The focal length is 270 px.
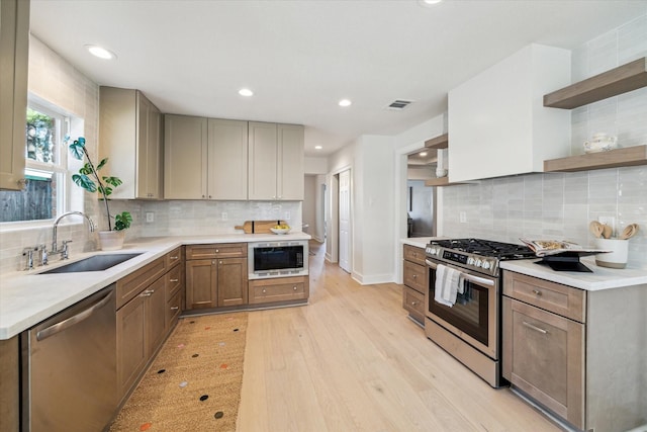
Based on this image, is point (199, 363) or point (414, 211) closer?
point (199, 363)

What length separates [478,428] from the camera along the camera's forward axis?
1.58 meters

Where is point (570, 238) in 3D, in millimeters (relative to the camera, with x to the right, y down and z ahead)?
(1862, 168, 2039)

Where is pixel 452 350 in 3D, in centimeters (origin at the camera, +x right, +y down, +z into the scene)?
(109, 114, 229)

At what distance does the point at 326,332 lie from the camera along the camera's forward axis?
9.14 feet

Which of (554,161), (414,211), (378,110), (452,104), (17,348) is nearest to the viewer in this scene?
(17,348)

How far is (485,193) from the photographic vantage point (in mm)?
2777

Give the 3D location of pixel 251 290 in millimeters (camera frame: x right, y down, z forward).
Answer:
(-878, 909, 3289)

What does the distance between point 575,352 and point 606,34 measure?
6.88 feet

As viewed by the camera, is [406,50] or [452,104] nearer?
[406,50]

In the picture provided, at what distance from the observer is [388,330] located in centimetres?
282

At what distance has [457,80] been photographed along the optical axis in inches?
99.2

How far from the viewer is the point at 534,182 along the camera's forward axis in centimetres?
229

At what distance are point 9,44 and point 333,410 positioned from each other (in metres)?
2.48

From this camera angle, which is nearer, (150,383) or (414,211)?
(150,383)

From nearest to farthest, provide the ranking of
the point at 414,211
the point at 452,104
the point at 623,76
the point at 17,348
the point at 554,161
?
the point at 17,348, the point at 623,76, the point at 554,161, the point at 452,104, the point at 414,211

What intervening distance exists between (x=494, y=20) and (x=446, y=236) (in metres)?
2.27

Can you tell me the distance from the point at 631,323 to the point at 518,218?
108 centimetres

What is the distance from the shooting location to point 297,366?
2.19m

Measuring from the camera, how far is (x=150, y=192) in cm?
306

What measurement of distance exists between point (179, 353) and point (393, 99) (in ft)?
10.7

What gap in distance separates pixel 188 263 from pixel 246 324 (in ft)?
3.14

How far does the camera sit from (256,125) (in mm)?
3701
